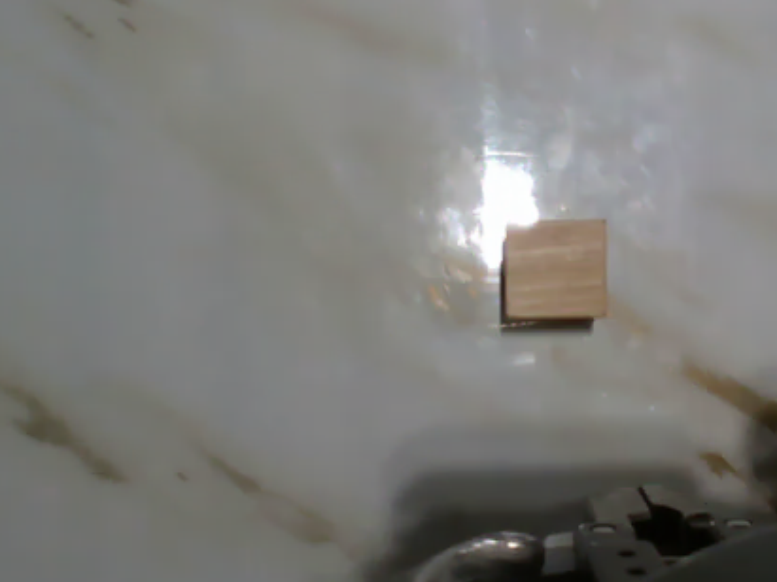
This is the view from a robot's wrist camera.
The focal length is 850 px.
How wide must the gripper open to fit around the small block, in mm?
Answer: Approx. 30mm
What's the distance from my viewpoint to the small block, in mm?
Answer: Approx. 252mm
